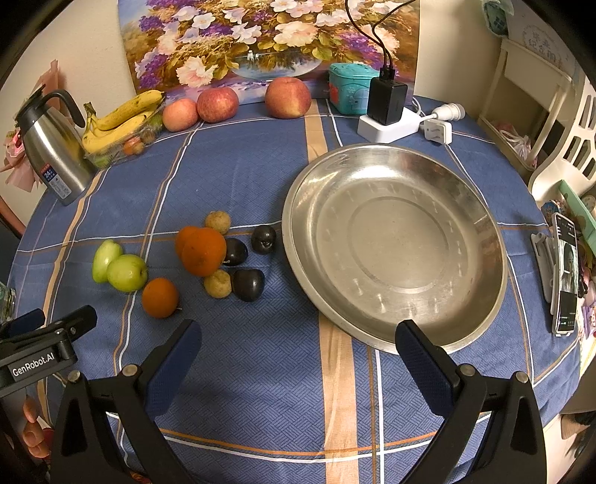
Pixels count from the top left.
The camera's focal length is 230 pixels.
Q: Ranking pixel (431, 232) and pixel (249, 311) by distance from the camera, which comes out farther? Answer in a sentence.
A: Of pixel (431, 232) and pixel (249, 311), the camera is farther from pixel (431, 232).
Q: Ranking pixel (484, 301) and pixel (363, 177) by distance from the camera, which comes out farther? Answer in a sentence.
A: Of pixel (484, 301) and pixel (363, 177), the camera is farther from pixel (363, 177).
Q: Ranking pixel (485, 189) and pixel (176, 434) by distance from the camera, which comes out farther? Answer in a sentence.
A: Of pixel (485, 189) and pixel (176, 434), the camera is farther from pixel (485, 189).
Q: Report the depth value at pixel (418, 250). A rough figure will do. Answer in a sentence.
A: Relative to the camera, pixel (418, 250) sits at a depth of 210 mm.
